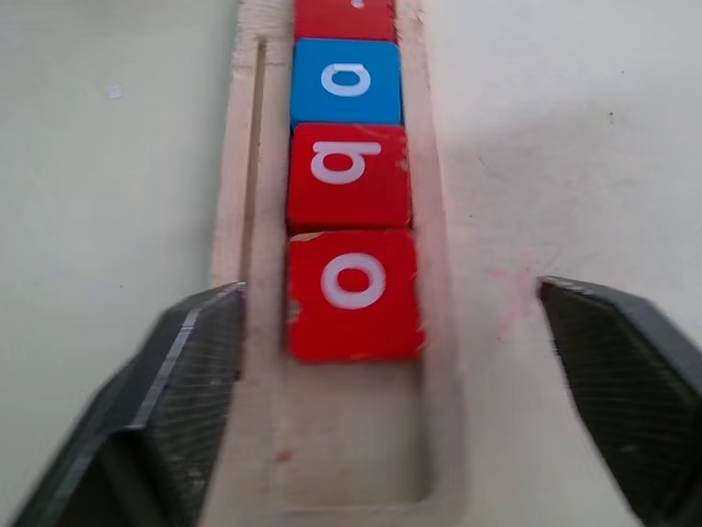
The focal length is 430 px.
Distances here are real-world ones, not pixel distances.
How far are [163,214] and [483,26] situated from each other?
127 millimetres

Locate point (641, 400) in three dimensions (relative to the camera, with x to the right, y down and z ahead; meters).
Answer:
(0.046, 0.021, 0.066)

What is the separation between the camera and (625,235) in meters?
0.127

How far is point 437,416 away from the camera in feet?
0.333

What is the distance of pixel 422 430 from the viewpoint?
10.0 centimetres

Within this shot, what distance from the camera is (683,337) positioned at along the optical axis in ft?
0.217

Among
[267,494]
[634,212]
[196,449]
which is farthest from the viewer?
[634,212]

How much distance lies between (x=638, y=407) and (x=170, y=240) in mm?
112

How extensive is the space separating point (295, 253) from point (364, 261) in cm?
1.7

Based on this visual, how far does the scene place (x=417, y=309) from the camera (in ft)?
0.333

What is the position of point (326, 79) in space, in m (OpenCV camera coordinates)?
(-0.006, -0.054, 0.127)

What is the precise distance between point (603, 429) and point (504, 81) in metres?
0.115

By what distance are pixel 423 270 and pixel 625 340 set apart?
5.3 centimetres

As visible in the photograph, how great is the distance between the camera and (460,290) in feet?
0.377

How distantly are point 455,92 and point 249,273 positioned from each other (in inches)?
3.53

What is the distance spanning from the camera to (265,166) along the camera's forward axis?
4.89 inches

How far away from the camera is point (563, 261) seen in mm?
122

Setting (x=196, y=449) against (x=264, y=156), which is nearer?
(x=196, y=449)

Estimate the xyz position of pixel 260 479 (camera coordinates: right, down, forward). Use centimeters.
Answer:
(-1.9, 4.9, 9.7)

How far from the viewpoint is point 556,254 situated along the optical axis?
12.3 centimetres

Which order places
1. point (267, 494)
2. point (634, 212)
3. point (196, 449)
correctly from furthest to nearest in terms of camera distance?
1. point (634, 212)
2. point (267, 494)
3. point (196, 449)

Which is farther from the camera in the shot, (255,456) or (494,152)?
(494,152)

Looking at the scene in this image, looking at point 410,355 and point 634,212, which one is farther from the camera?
point 634,212
